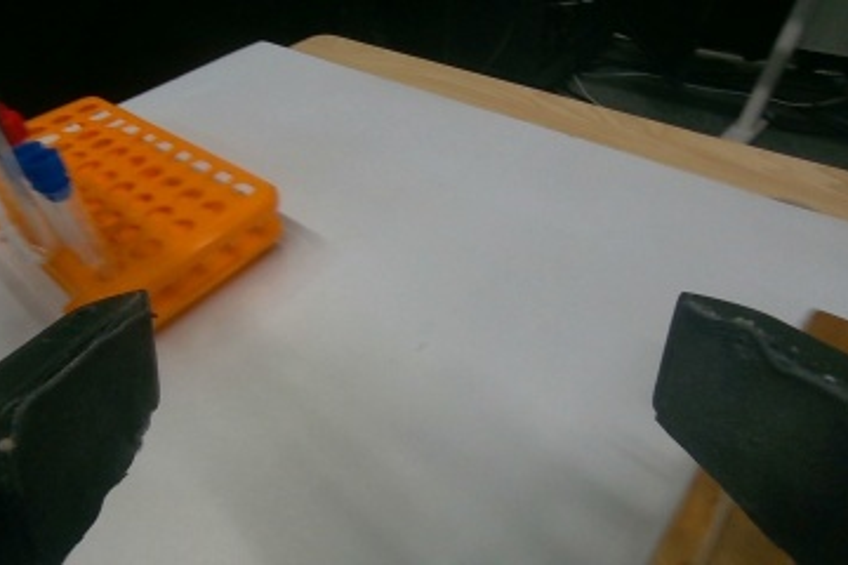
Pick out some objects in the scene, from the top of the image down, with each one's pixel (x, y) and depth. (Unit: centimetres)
1. blue-capped test tube: [43, 165]; 21.8 cm
2. orange test tube rack: [170, 217]; 30.1 cm

